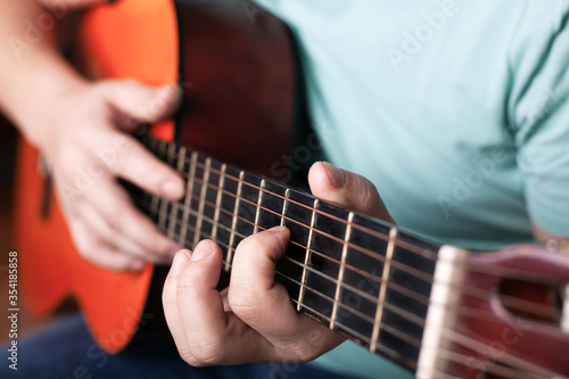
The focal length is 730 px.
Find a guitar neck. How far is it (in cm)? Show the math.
Position in the image: (318, 252)
Endpoints: (145, 142), (425, 315)
Size in pixels = sqrt((425 - 145)^2 + (315 - 142)^2) = 329 px
True size: about 16.5 cm
Distance = focal length * true size / size in pixels = 730 * 16.5 / 329 = 36.6 cm
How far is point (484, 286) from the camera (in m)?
0.31
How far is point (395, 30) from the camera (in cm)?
48.0
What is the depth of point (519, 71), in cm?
42.5
